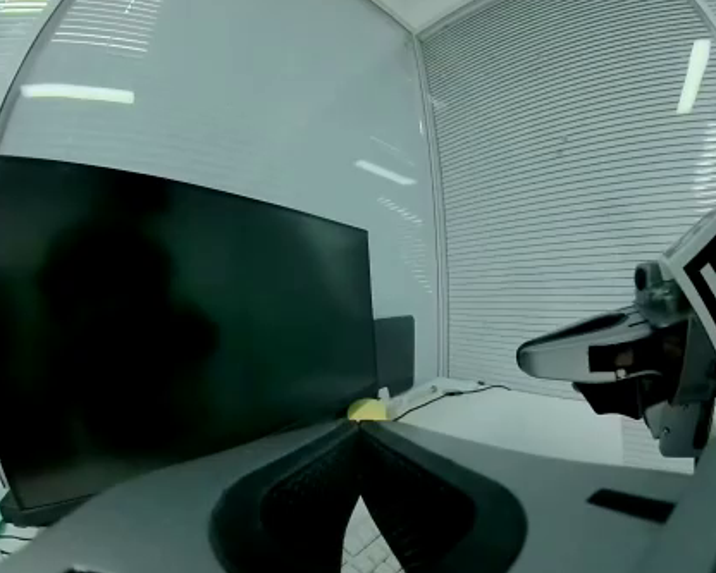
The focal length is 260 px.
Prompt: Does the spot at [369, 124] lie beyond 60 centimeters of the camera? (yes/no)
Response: yes

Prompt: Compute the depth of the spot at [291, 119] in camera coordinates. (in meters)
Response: approx. 0.596 meters

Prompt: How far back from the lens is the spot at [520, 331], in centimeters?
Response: approx. 75.9 centimeters

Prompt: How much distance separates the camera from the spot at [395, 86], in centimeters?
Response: approx. 87.7 centimeters

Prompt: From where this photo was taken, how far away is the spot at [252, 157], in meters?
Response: approx. 0.532 meters

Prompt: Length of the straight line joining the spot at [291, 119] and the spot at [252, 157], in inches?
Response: approx. 6.6 inches

